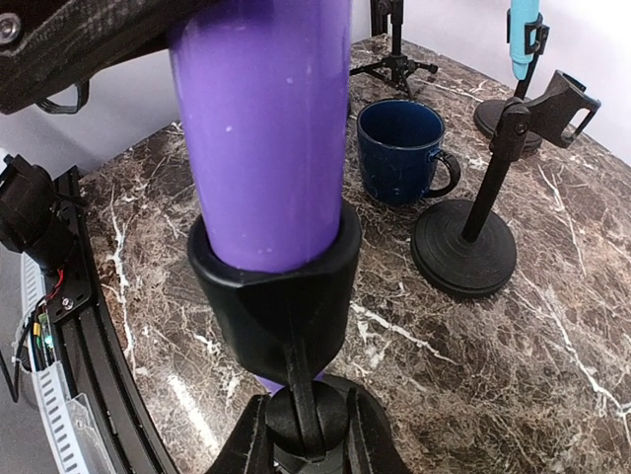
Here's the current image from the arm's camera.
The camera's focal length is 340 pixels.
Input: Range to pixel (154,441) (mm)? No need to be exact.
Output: Around 237 mm
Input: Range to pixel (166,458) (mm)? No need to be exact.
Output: Around 228 mm
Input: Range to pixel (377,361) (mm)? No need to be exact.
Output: Around 264 mm
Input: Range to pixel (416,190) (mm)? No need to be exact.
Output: Around 337 mm
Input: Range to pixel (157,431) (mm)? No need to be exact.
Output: Around 244 mm
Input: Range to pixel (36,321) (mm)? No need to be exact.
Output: Around 313 mm
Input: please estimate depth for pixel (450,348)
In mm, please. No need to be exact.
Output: Around 262 mm
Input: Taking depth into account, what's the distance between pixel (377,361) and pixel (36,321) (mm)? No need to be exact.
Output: Around 391 mm
